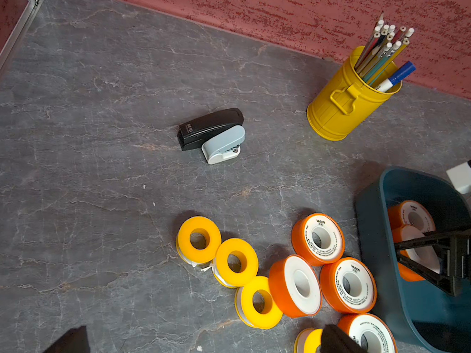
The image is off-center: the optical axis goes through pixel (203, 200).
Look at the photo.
**In the camera frame (x right, y down, z forward), what are the coordinates of the orange sealing tape roll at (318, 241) if the origin is placed at the point where the gripper's fingertips meet? Use millimetres.**
182, 8, 284

